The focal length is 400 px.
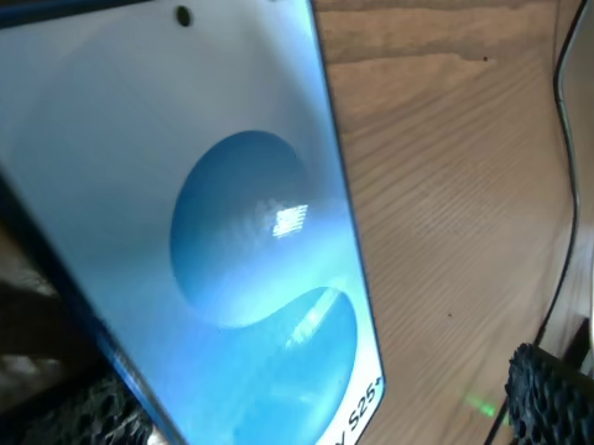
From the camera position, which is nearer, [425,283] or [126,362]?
[126,362]

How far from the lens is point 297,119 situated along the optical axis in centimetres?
10.0

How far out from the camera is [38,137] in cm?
6.7

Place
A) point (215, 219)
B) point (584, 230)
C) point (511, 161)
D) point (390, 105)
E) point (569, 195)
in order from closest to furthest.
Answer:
point (215, 219) < point (390, 105) < point (511, 161) < point (569, 195) < point (584, 230)

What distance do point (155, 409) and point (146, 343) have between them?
0.017 meters

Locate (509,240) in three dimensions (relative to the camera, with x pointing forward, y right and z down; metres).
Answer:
(0.239, 0.133, 0.011)

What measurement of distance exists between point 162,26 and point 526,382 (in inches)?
4.01

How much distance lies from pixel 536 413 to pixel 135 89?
10.1 cm

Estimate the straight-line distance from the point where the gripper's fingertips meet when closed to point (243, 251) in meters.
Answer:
0.034

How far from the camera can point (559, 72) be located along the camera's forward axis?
224mm

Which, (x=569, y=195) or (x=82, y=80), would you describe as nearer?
(x=82, y=80)

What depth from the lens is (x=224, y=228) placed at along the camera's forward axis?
0.303 ft

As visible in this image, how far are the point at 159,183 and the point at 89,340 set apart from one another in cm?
3.8

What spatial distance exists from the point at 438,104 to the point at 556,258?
0.252m

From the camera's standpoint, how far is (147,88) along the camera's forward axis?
7.6 cm

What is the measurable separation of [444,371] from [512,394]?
0.144m

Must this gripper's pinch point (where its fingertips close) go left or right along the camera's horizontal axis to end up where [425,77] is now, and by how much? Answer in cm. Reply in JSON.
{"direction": "right", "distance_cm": 3.9}

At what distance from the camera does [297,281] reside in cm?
11.1

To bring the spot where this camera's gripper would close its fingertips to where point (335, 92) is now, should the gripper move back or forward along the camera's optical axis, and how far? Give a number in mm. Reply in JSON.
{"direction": "forward", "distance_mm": 23}

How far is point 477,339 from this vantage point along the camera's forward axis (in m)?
0.244

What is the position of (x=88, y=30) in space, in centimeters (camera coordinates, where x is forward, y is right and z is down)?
(6.8, -3.3, -3.1)

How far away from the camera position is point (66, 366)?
0.088m

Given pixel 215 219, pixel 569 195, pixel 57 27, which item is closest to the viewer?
pixel 57 27

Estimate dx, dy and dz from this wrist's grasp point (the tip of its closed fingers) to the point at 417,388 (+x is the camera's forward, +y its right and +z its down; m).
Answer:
(0.108, 0.054, 0.053)

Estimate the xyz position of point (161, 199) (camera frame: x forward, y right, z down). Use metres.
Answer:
(0.082, -0.026, -0.004)

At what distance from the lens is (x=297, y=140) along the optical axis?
102mm
